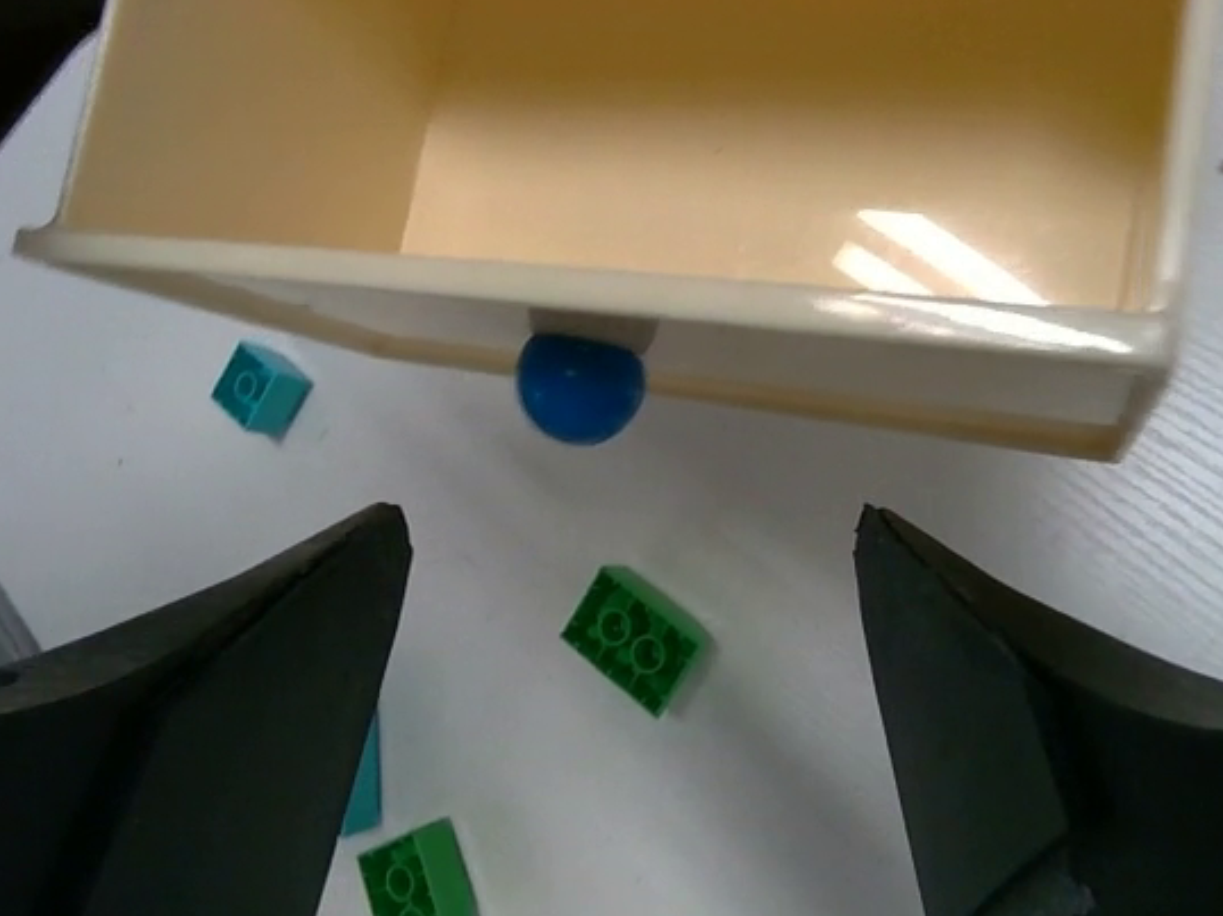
Which way would a fan aimed from the blue knob at the small teal brick near [262, 389] push the air, right or left as seen by the camera?
=> left
In a frame centered on the blue knob with image x pointing right, is the x coordinate of the small teal brick near [262, 389] positive or negative?
=> negative
